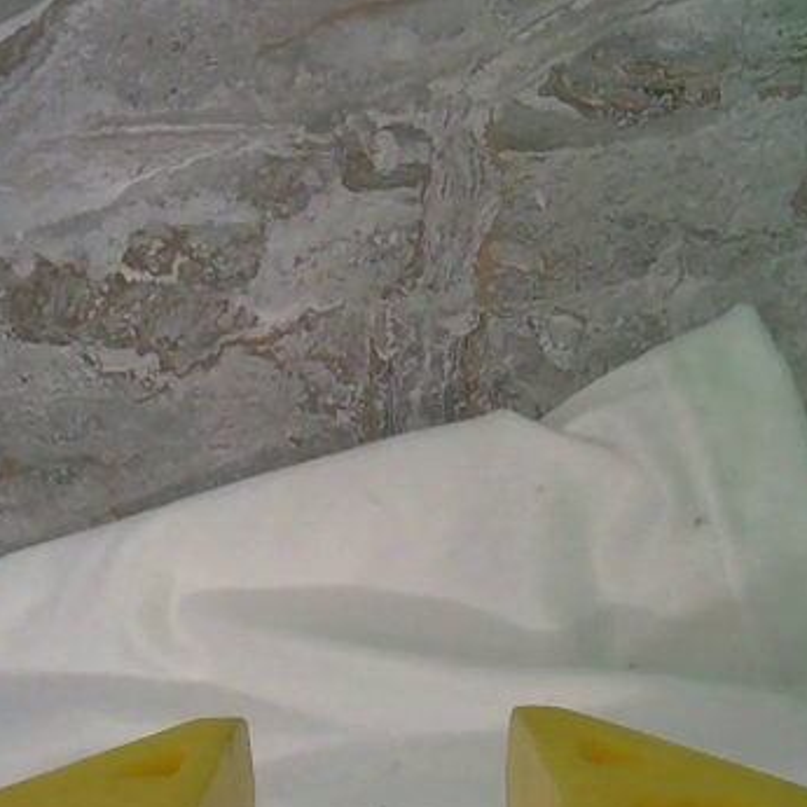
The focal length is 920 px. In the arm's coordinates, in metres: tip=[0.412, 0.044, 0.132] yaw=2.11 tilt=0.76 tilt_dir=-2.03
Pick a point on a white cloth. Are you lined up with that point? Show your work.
White cloth: pixel (630, 560)
Spot straight below the gripper: (626, 656)
Gap right in the image: about 0.002 m
Gap up in the image: about 0.020 m
Image right, in the arm's axes = (cos(yaw), sin(yaw)) = (cos(2.11), sin(2.11)) = (-0.513, 0.858)
Image up, in the arm's axes = (-sin(yaw), cos(yaw)) = (-0.858, -0.513)
Move = gap right * image right + gap up * image up = 0.002 * (-0.513, 0.858) + 0.020 * (-0.858, -0.513) = (-0.018, -0.009) m
Target = tip + move = (0.412, 0.044) + (-0.018, -0.009) = (0.394, 0.035) m
Length of the move = sqrt((-0.018)^2 + (-0.009)^2) = 0.02012 m
Lined up (within 0.02 m)? 0.02012 >= 0.02, so no
